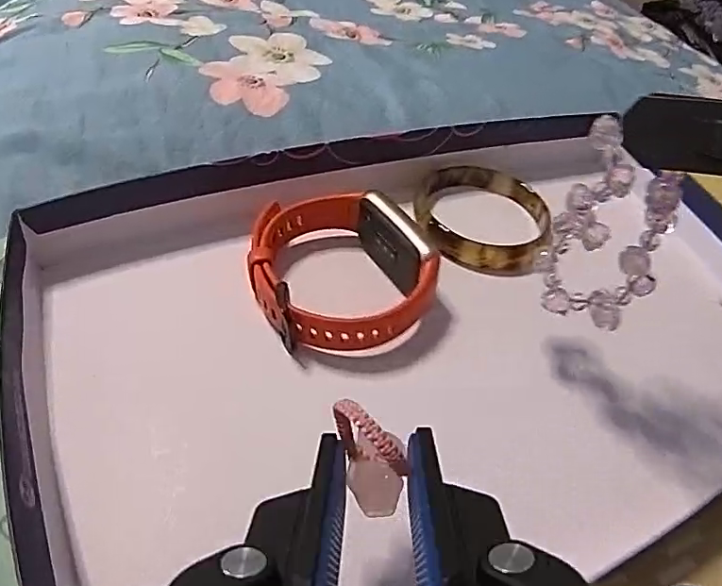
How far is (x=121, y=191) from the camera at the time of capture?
0.207 metres

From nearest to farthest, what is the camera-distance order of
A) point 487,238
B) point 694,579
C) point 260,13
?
point 694,579 < point 487,238 < point 260,13

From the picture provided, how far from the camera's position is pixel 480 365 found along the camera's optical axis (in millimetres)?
200

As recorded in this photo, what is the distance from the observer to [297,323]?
188 millimetres

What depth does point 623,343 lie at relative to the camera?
0.699ft

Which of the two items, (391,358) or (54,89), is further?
(54,89)

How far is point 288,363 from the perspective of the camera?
0.193 m

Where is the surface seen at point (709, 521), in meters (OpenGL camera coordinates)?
(0.119, -0.078, -0.161)

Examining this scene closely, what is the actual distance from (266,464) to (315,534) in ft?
0.278

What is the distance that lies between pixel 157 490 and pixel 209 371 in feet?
0.149

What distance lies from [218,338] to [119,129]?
261mm

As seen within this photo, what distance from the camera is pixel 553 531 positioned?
0.158 metres

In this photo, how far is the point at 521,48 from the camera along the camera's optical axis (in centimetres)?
63.2

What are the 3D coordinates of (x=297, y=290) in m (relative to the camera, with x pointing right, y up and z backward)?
(-0.024, 0.001, -0.216)

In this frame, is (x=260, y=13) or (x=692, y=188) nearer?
(x=692, y=188)

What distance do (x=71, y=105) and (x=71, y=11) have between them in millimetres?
199

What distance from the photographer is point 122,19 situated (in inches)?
19.13
